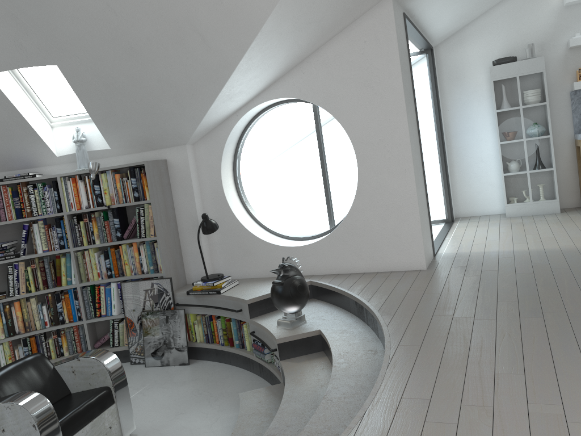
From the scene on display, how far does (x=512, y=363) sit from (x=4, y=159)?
4.96 meters

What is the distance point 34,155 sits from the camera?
522cm

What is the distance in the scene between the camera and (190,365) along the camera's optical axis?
4944mm

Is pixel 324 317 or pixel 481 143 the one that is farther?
pixel 481 143

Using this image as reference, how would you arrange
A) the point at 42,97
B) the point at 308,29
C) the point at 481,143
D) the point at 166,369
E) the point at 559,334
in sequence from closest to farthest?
the point at 559,334 → the point at 308,29 → the point at 166,369 → the point at 481,143 → the point at 42,97

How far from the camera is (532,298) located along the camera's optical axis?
3.36m

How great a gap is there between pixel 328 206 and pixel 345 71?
715 inches

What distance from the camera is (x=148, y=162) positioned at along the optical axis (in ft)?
16.6

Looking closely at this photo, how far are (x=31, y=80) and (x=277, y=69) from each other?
15.8 meters

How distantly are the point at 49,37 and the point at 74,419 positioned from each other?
2821 millimetres

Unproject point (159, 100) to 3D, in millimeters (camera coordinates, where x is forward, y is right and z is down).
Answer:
(4563, -1187, -926)

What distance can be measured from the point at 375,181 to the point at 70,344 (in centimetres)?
357

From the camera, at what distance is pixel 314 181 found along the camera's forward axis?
25293 mm

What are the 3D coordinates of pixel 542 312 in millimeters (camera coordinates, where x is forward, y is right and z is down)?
(3105, 1557, 676)

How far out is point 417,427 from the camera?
203 centimetres

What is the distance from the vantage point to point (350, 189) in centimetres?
4191

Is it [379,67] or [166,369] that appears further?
[166,369]

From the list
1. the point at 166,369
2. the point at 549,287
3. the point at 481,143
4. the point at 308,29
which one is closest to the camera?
the point at 549,287

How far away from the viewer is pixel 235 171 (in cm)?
548

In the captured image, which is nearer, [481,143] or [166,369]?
[166,369]

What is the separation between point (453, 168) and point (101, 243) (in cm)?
484

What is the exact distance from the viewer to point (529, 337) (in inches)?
108

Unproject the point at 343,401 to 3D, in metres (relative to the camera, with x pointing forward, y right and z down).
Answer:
(2.70, 0.28, 1.06)
